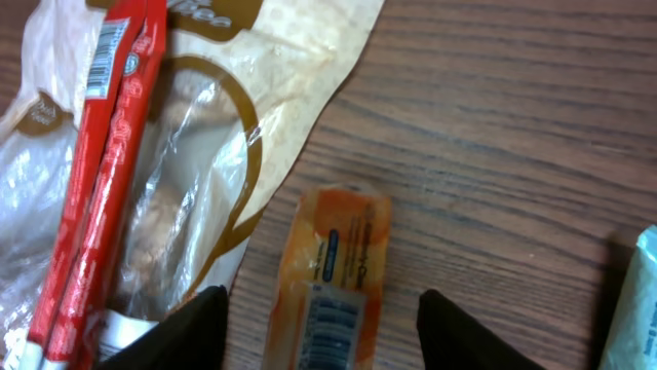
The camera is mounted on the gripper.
Is the horizontal gap from the teal packet near (630, 347) to the left edge bigger than half the image width?
(A) no
(B) yes
(B) yes
With y growing downward, would a filter keeping objects whose y is greater than the y of the teal packet near (630, 347) keep the barcode near (113, 30)?
(A) yes
(B) no
(B) no
If this photo were printed across a two-page spread, which page would the barcode near (113, 30) be on, right or left?
(A) left
(B) right
(A) left
If a sheet were pulled sideways across the picture so it covered the barcode near (113, 30) before the teal packet near (630, 347), which side would it come from, right or left?
(A) left
(B) right
(A) left
